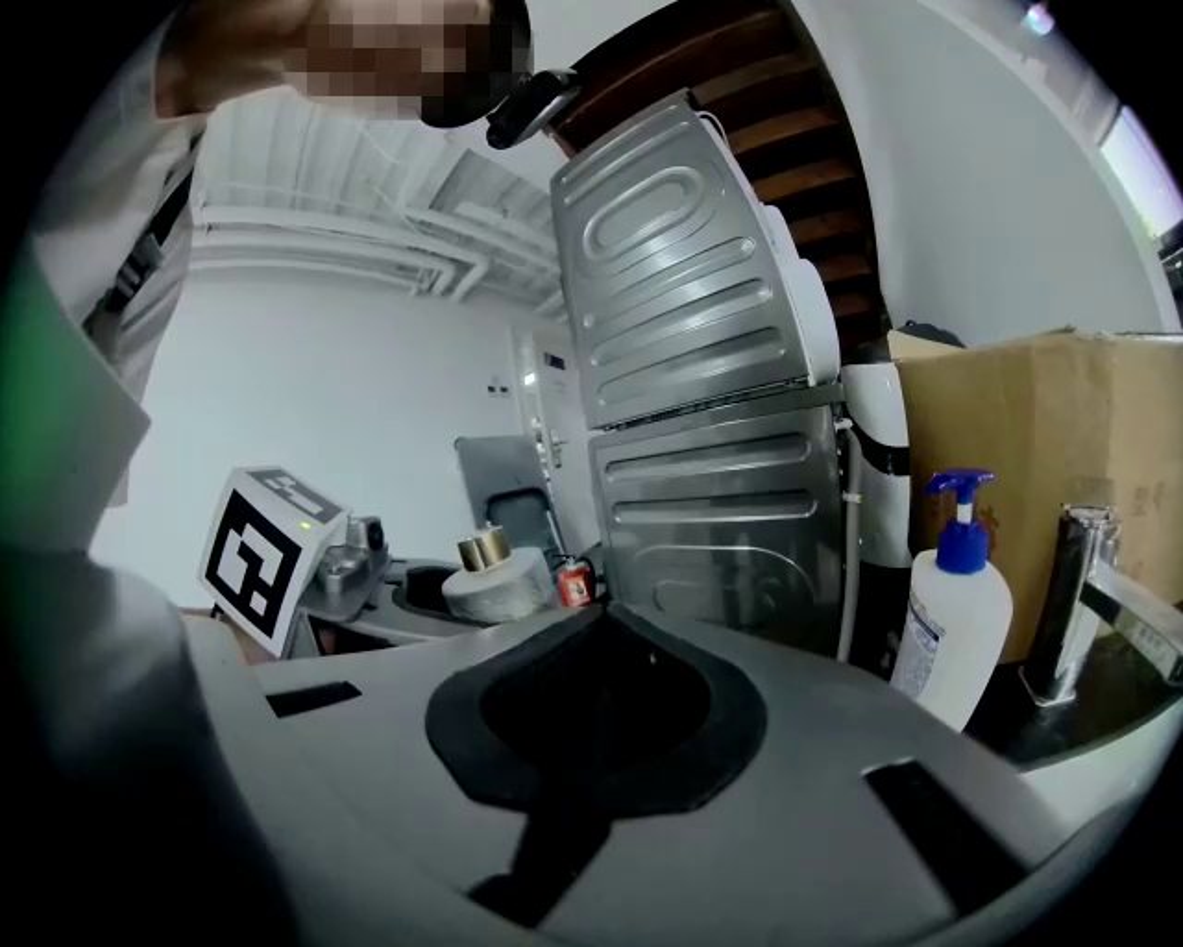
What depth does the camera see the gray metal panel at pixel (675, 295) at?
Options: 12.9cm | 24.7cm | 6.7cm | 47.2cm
47.2cm
